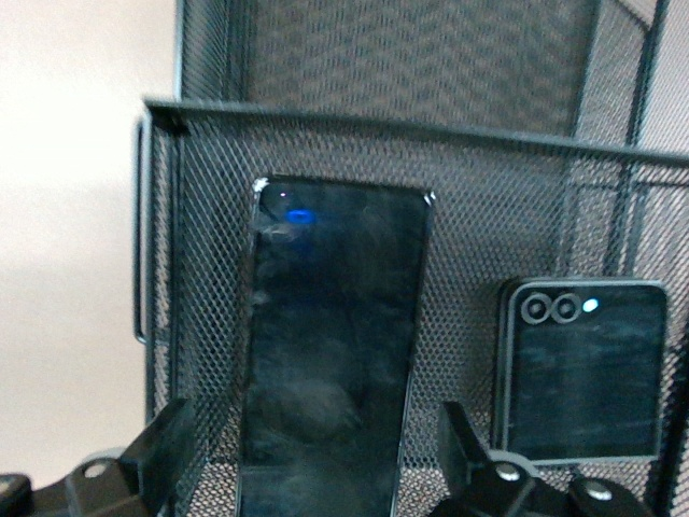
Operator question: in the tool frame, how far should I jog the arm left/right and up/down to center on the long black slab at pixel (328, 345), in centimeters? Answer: right 0.3, up 2.3
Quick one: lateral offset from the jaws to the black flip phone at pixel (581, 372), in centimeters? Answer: right 11.2
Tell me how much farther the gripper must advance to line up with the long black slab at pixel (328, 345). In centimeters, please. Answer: 1.1
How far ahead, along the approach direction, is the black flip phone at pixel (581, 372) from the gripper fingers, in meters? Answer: 0.014
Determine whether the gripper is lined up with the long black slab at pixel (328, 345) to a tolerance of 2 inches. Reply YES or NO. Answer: YES
